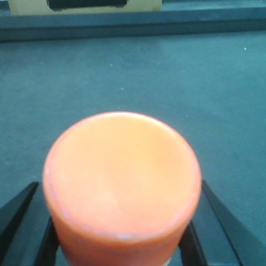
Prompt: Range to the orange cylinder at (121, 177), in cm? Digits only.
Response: 8.4

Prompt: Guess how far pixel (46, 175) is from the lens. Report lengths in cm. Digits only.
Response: 8.3

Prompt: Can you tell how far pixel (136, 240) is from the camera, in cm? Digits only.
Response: 7.3

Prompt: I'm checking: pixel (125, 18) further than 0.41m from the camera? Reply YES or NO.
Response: YES.

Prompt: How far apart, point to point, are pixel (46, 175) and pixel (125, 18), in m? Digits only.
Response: 0.821

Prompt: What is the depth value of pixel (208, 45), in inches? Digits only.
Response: 32.8

